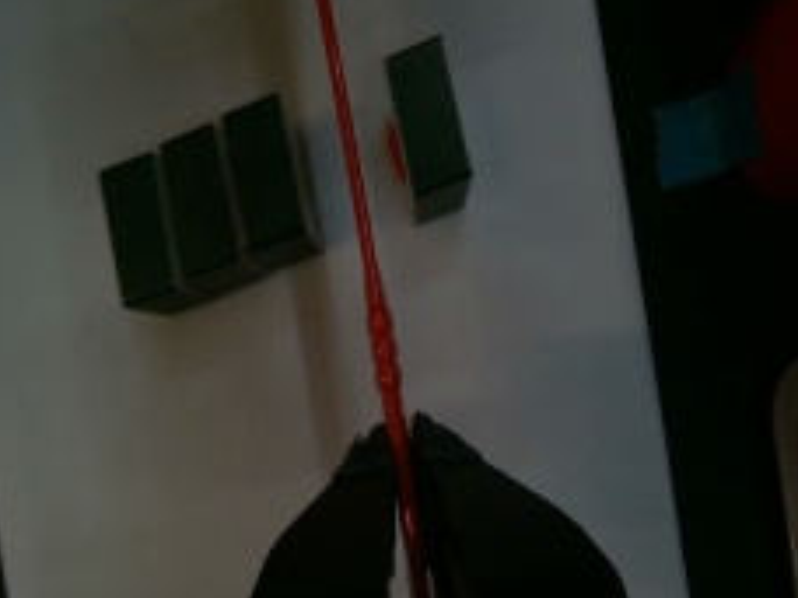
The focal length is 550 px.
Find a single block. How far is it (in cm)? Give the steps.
Pixel: (428, 127)
Edges: (402, 134), (460, 123)
Size in the image = sqrt((460 - 402)**2 + (134 - 123)**2) = 59 px
Real size ~ 1.8 cm
Depth = focal length * real size / size in the image = 550 * 1.8 / 59 = 16.8 cm
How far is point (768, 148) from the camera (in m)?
0.180
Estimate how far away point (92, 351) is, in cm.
20.7
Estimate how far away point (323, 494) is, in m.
0.100
